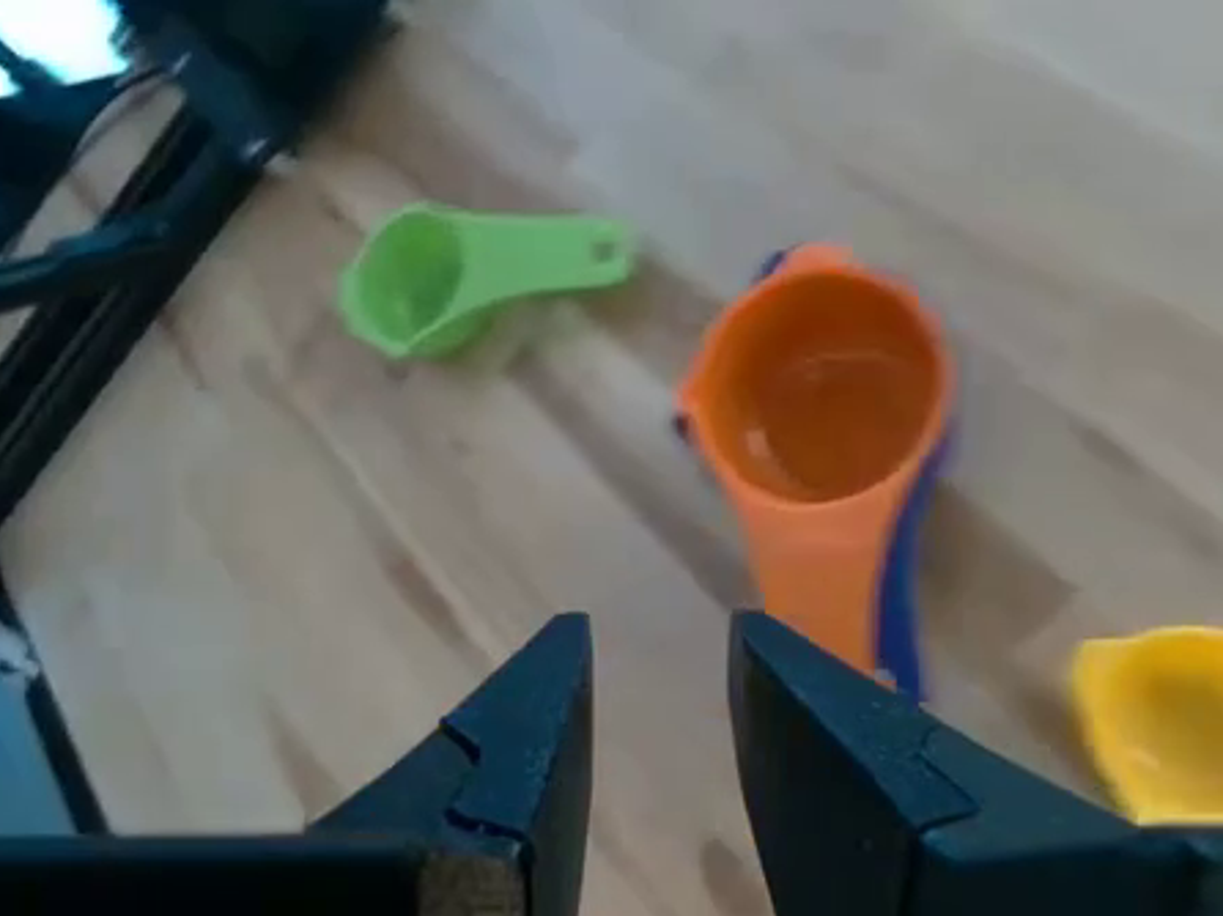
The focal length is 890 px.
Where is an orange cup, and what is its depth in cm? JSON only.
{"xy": [815, 412], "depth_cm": 32.3}
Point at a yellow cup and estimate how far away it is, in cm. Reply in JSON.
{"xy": [1188, 719], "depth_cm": 25.5}
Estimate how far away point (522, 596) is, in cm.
37.5
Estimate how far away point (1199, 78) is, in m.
0.296
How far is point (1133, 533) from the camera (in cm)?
27.8
